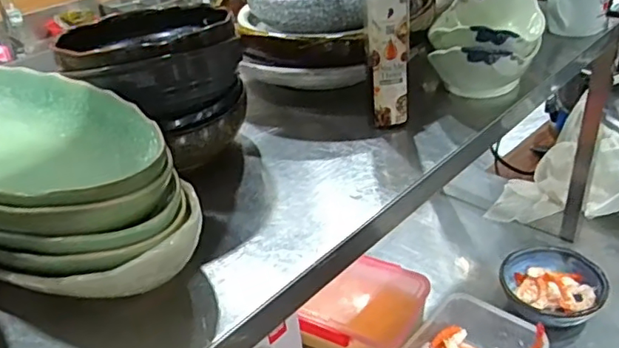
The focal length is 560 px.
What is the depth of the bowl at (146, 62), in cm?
54.6
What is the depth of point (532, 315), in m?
0.909
